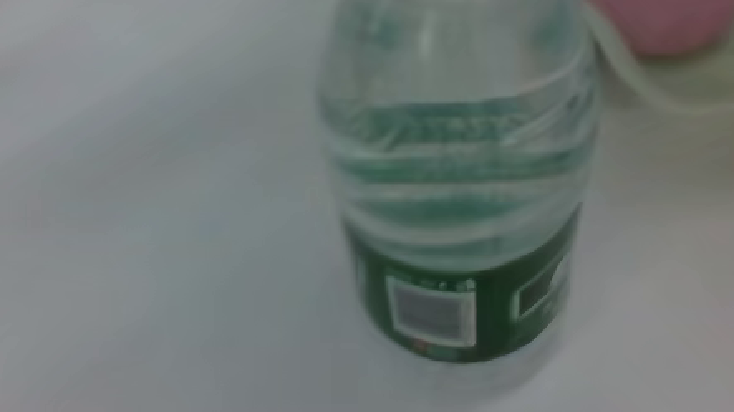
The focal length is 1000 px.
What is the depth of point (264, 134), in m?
0.35
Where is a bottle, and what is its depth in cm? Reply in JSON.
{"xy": [461, 83], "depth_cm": 18.6}
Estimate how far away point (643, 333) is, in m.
0.29
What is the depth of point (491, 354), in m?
0.26
